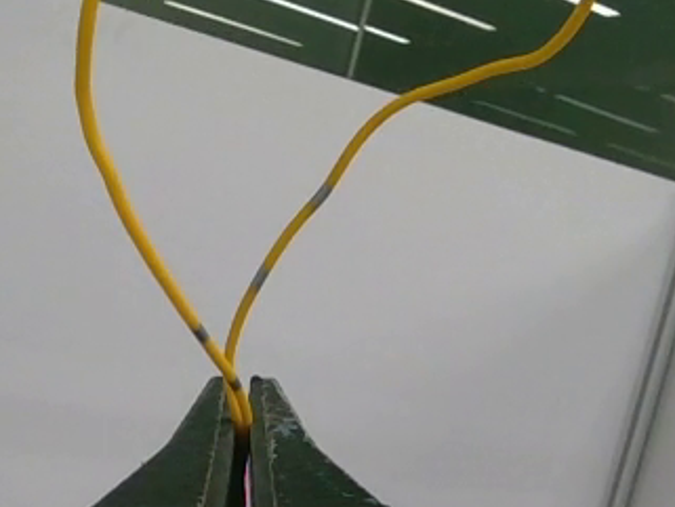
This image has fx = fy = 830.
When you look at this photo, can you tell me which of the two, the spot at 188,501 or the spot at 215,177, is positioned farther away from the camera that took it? the spot at 215,177
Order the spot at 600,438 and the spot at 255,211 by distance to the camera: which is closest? the spot at 255,211
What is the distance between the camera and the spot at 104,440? 28.6 inches
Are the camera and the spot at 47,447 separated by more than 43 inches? no
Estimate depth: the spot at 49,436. 27.5 inches
